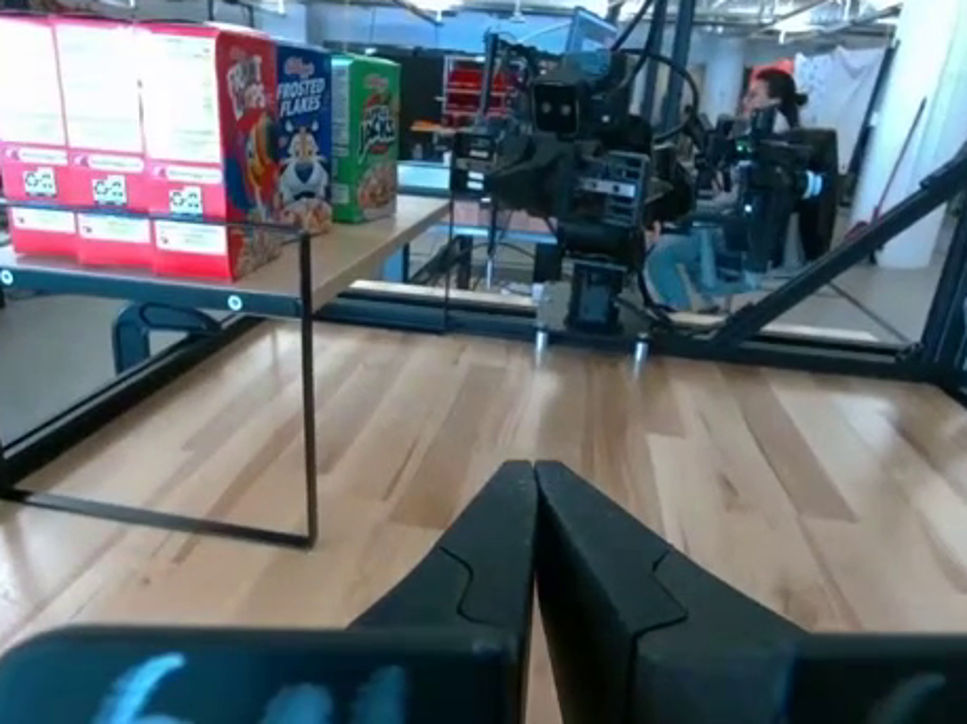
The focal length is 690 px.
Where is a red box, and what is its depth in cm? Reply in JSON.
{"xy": [207, 64], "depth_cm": 31.9}
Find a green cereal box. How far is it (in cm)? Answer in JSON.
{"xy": [362, 74], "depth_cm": 50.8}
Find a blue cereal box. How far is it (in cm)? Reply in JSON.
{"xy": [300, 62], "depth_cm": 43.2}
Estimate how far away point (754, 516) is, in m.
0.46
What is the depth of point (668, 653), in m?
0.05
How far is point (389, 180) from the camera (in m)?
0.58
